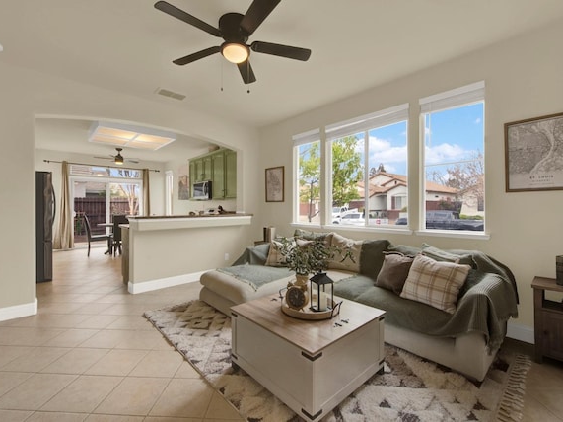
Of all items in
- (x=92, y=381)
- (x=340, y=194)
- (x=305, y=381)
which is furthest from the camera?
(x=340, y=194)

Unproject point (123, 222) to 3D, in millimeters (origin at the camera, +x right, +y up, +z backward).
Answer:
(-3826, -271, -6318)

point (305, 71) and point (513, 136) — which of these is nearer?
point (513, 136)

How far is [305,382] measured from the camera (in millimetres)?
1517

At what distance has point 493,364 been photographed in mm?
2206

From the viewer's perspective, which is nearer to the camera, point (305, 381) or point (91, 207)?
point (305, 381)

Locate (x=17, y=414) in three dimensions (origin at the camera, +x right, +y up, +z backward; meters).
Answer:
(-1.60, -1.23, -1.55)

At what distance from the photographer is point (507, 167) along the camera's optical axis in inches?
105

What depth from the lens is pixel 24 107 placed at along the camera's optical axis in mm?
2949

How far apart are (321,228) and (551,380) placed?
2798 millimetres

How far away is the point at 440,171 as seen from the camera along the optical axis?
3185mm

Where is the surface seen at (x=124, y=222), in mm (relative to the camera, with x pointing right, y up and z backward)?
(-3812, -271, -6334)

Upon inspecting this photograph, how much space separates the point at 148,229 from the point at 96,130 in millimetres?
2158

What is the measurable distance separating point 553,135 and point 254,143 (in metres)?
4.16

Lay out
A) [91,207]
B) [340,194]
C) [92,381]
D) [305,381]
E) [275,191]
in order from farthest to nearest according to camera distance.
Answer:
[91,207] → [275,191] → [340,194] → [92,381] → [305,381]

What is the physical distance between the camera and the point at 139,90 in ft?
11.6

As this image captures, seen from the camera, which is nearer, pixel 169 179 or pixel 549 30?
pixel 549 30

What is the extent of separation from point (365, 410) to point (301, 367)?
0.53 meters

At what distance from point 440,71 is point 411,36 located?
2.56ft

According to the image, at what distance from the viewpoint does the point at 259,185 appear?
17.7 feet

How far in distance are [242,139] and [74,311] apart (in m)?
3.68

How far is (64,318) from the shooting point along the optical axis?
288cm

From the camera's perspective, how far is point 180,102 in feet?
13.0
